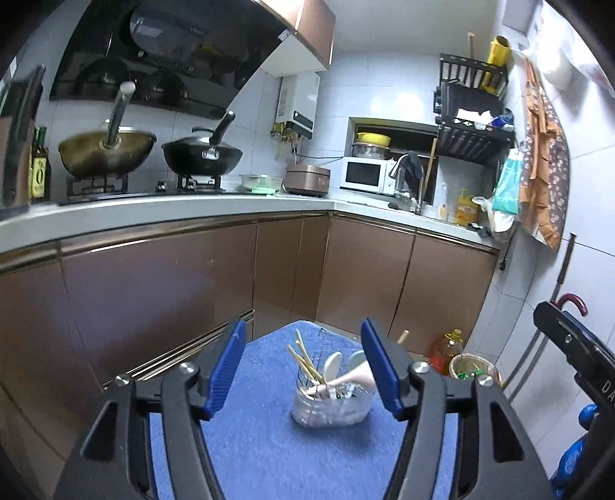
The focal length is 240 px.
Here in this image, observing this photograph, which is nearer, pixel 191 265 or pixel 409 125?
pixel 191 265

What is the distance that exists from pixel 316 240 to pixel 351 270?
26.5cm

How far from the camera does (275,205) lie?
0.752 metres

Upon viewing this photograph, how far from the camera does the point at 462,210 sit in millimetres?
1251

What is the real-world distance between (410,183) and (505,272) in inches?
35.04

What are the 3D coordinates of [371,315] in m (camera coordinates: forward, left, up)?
(1.224, -0.363, -0.306)

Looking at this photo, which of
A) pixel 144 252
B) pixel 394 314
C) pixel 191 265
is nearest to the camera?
pixel 144 252

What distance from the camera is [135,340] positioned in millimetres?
401

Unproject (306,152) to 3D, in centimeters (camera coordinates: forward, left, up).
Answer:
(176.3, -1.8, 85.5)

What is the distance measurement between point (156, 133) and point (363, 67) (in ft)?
5.326

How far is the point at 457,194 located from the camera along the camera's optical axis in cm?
130.4

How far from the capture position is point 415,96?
1290 mm

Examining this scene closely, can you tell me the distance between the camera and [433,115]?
127.2cm

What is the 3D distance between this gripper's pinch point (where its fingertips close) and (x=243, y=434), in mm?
325

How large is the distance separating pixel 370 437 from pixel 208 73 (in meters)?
1.284

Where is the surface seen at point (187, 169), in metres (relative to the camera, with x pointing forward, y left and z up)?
(0.704, 0.406, 0.311)

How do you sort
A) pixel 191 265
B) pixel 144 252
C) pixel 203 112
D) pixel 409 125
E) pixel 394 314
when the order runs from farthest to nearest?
pixel 409 125 → pixel 394 314 → pixel 203 112 → pixel 191 265 → pixel 144 252

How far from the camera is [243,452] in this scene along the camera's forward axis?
0.268 m

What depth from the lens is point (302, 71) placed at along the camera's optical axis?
3.783 feet

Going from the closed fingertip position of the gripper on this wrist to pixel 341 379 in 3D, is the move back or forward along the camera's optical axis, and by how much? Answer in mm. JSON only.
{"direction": "forward", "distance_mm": 178}

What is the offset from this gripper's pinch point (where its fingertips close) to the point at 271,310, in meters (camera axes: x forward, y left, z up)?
(0.786, 0.130, -0.171)

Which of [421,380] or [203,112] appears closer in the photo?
[421,380]

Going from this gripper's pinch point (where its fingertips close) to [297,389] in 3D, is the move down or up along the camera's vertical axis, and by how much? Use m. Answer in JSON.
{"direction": "down", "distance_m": 0.170}

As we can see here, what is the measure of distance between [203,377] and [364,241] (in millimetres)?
1152

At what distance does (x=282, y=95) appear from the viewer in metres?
1.330

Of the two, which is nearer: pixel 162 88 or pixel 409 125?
pixel 162 88

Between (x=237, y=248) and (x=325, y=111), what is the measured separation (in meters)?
1.546
